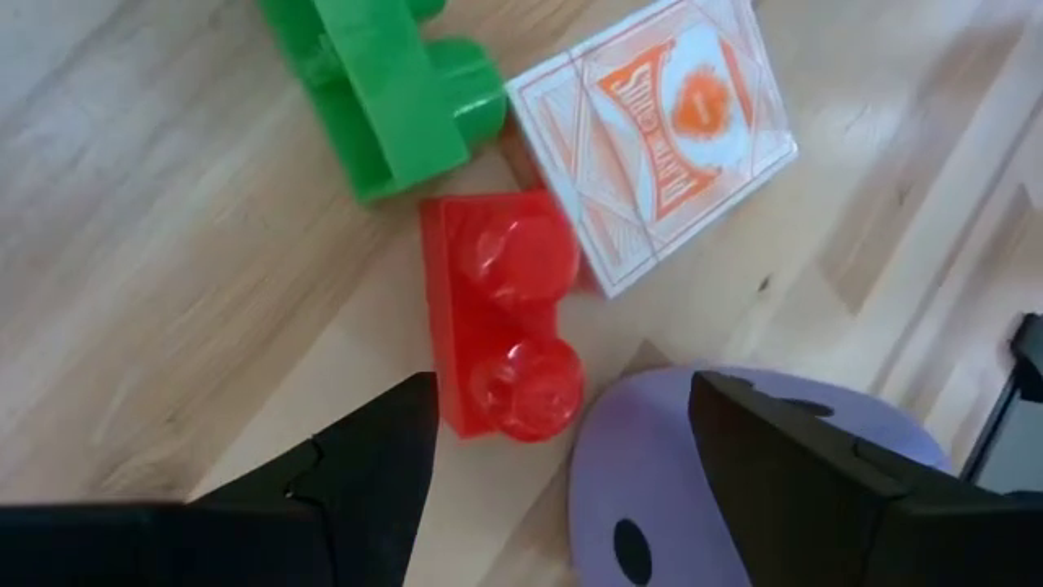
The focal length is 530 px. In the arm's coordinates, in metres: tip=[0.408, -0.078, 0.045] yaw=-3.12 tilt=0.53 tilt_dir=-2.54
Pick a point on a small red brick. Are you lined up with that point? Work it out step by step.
Small red brick: at (499, 317)
Going straight down, the gripper lands at: (542, 377)
Offset right in the image ≈ -0.008 m
Offset up in the image ≈ 0.014 m
Image right, in the arm's axes = (cos(yaw), sin(yaw)) = (cos(-3.12), sin(-3.12)) = (-1.000, -0.022)
Image up, in the arm's axes = (-sin(yaw), cos(yaw)) = (0.022, -1.000)
Move = offset right * image right + offset up * image up = -0.008 * (-1.000, -0.022) + 0.014 * (0.022, -1.000) = (0.008, -0.014) m
New position = tip + move = (0.408, -0.078) + (0.008, -0.014) = (0.416, -0.092) m
Distance to move = sqrt(0.008^2 + (-0.014)^2) = 0.016 m
Lined up (within 0.02 m)? 0.016 < 0.02, so yes
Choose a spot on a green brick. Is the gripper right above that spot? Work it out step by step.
Green brick: at (391, 90)
Going straight down, the gripper lands at: (542, 377)
Offset right in the image ≈ -0.033 m
Offset up in the image ≈ 0.062 m
Image right, in the arm's axes = (cos(yaw), sin(yaw)) = (cos(-3.12), sin(-3.12)) = (-1.000, -0.022)
Image up, in the arm's axes = (-sin(yaw), cos(yaw)) = (0.022, -1.000)
Move = offset right * image right + offset up * image up = -0.033 * (-1.000, -0.022) + 0.062 * (0.022, -1.000) = (0.034, -0.061) m
New position = tip + move = (0.408, -0.078) + (0.034, -0.061) = (0.442, -0.139) m
Distance to move = sqrt(0.034^2 + (-0.061)^2) = 0.070 m
Lined up (within 0.02 m)? 0.070 >= 0.02, so no
